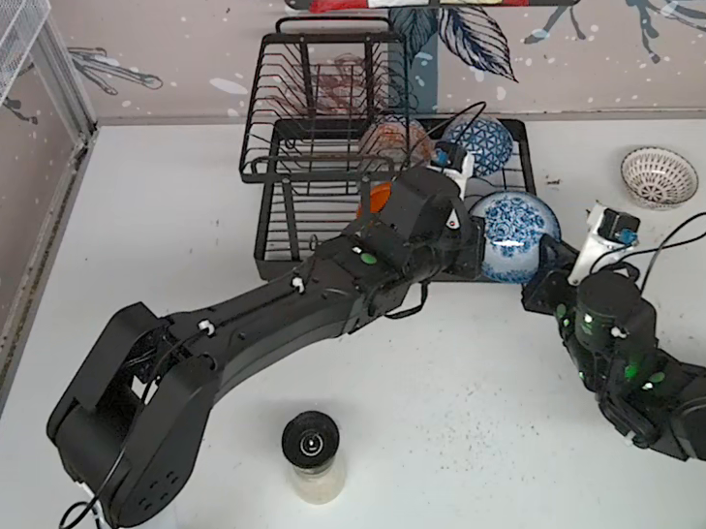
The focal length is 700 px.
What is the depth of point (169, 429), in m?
0.460
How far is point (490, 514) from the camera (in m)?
0.830
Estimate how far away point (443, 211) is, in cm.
68.6
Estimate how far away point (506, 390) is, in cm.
91.9
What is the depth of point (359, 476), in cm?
85.2
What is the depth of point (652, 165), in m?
1.135
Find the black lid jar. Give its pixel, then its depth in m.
(310, 439), 0.761 m
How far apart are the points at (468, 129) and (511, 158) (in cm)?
8.5
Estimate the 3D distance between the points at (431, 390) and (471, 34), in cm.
59.1
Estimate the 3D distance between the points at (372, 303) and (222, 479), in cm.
37.4
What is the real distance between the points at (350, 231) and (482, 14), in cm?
59.2
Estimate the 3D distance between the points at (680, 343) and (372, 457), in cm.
44.9
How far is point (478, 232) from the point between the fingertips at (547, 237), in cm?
13.4
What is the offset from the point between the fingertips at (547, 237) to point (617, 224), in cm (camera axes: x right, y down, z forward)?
4.1, -2.5, -13.4
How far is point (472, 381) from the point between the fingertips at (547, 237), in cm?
22.3
